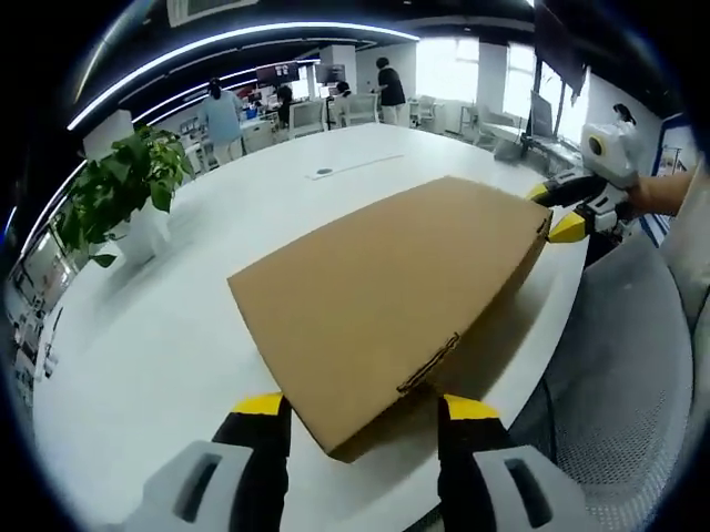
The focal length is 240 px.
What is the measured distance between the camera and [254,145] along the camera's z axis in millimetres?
2231

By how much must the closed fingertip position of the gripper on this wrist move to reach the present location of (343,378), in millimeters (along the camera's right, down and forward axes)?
(-7, -12, -30)

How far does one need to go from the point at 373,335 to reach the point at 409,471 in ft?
0.452

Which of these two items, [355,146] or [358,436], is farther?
[355,146]

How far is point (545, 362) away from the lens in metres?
0.196

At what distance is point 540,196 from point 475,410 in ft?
0.845

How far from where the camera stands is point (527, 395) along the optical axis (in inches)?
6.94

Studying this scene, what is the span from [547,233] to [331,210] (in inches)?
13.61

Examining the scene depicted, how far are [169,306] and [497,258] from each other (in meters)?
0.422

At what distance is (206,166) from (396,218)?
3102 mm

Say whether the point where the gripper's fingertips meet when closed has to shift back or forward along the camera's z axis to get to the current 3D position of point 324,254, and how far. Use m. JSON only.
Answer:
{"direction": "forward", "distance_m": 0.040}

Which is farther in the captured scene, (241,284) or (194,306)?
(194,306)

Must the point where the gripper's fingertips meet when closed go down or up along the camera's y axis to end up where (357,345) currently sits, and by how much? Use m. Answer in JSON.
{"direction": "up", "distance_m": 0.025}

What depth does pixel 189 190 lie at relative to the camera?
63.0 centimetres

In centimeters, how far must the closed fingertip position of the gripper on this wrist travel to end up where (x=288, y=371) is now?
4.3

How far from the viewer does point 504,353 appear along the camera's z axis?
211 millimetres

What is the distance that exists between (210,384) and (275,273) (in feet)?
0.529

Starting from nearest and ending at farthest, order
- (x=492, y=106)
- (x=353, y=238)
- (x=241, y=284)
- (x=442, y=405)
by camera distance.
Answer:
1. (x=442, y=405)
2. (x=241, y=284)
3. (x=353, y=238)
4. (x=492, y=106)

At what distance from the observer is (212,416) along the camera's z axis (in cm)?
17.4

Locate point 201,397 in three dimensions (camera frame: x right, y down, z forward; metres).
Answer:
(-0.178, 0.117, 0.186)

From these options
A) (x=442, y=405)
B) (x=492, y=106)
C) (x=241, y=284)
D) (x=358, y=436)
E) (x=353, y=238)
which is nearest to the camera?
(x=358, y=436)

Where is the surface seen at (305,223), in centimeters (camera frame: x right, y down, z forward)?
(-10.3, -11.2, 37.9)

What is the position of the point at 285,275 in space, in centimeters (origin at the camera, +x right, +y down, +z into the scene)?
(-5.4, -0.9, 15.1)

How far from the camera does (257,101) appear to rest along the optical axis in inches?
140.43

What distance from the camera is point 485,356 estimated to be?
0.694 feet

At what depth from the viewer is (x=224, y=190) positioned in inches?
21.62

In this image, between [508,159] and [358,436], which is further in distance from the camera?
[508,159]
